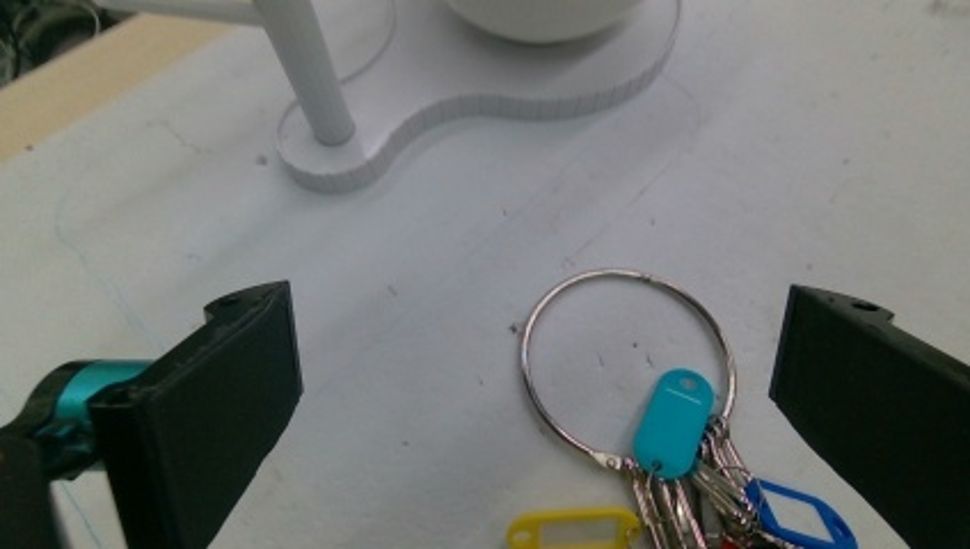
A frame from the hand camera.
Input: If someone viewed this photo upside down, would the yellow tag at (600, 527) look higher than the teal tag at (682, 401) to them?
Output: yes
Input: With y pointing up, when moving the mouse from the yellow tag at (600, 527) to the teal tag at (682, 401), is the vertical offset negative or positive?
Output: positive
